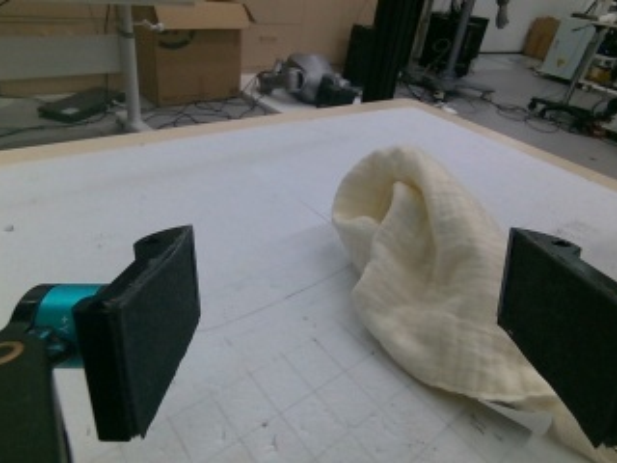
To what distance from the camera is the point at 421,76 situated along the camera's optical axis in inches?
133.03

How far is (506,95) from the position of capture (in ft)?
11.316

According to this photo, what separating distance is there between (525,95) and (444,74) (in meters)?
0.739

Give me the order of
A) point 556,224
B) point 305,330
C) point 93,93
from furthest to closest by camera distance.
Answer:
1. point 93,93
2. point 556,224
3. point 305,330

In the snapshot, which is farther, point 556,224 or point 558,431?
point 556,224

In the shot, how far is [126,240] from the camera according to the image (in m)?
0.263

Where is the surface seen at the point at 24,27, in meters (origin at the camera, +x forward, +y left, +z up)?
(1.815, 1.253, 0.897)

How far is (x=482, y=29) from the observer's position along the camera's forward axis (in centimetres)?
353.9

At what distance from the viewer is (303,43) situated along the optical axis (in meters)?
2.955

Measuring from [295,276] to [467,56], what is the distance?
3.929m

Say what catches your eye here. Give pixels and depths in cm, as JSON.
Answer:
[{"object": "cloth", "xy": [440, 269], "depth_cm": 21.2}]

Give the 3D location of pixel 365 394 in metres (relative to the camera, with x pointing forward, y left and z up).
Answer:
(0.194, -0.026, -0.076)

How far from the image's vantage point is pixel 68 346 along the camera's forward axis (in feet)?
0.235

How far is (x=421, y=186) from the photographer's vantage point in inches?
8.93

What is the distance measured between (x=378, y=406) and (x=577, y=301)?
0.134 m

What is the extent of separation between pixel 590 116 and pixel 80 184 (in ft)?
11.529

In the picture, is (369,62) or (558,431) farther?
(369,62)

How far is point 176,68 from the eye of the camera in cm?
219.0
